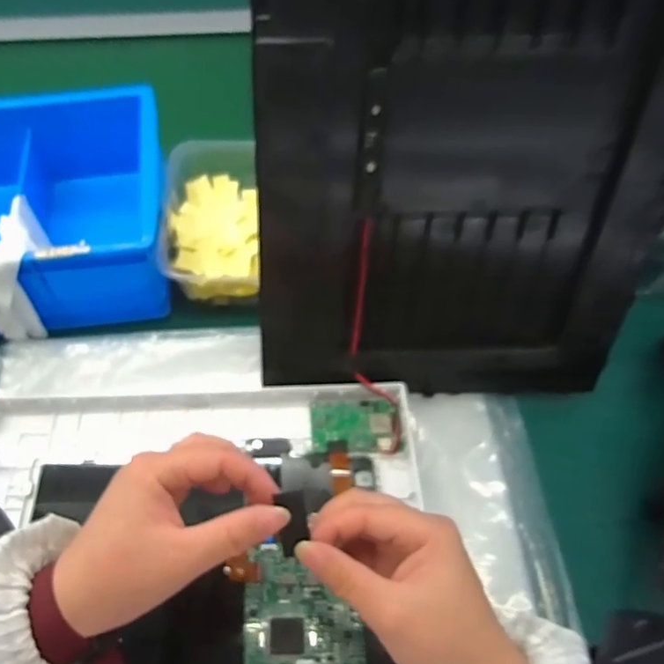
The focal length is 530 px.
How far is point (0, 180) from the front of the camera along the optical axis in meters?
0.504

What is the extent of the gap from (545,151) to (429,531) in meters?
0.221

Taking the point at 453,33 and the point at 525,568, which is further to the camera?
the point at 525,568

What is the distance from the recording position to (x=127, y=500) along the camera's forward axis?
21.2 centimetres

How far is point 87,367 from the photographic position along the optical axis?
1.259 ft

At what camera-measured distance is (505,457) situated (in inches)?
14.98

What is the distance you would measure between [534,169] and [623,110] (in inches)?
1.94

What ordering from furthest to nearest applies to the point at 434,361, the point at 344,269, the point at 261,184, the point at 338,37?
the point at 434,361
the point at 344,269
the point at 261,184
the point at 338,37

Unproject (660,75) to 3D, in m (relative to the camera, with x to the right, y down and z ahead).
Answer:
(0.165, -0.127, 0.317)

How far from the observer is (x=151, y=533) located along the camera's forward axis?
20.3 cm

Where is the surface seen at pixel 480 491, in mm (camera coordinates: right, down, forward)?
(99, 112, 365)

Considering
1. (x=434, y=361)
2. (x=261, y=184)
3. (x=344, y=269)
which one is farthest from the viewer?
(x=434, y=361)

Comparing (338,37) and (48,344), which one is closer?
(338,37)

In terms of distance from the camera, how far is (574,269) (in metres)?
0.367

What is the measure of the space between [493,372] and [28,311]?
0.354 m

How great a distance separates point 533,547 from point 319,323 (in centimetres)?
19.9

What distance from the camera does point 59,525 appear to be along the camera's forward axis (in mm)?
226

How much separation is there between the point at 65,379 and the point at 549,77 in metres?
0.360

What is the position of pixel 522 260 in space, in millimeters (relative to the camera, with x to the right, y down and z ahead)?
(117, -41, 361)

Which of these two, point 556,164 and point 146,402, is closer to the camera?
point 556,164

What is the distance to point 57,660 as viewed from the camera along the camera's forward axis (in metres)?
0.192

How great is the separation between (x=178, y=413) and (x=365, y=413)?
0.446ft

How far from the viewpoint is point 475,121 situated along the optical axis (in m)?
0.315
